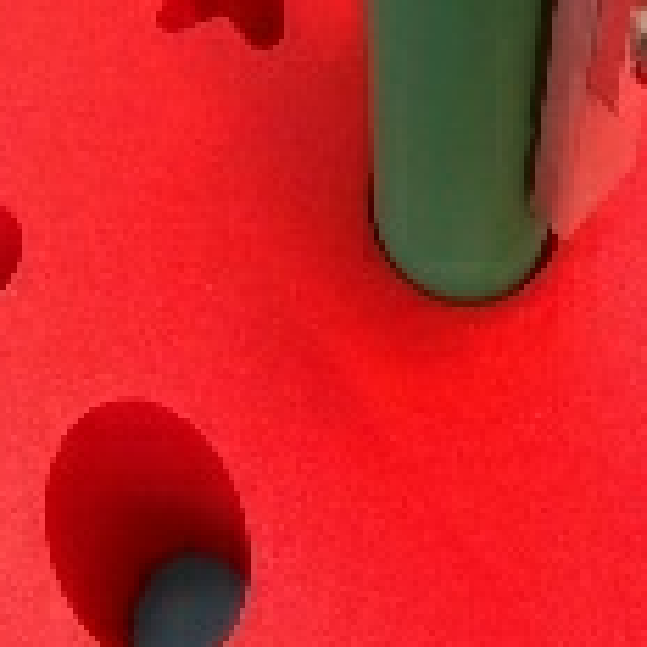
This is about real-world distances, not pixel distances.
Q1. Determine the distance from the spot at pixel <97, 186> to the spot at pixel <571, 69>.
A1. Approx. 91 millimeters

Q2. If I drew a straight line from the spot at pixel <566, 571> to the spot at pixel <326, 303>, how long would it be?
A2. Approx. 52 millimeters

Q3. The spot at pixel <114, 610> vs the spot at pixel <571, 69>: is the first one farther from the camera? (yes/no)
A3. Yes

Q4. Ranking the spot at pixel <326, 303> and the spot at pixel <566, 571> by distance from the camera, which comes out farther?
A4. The spot at pixel <326, 303>

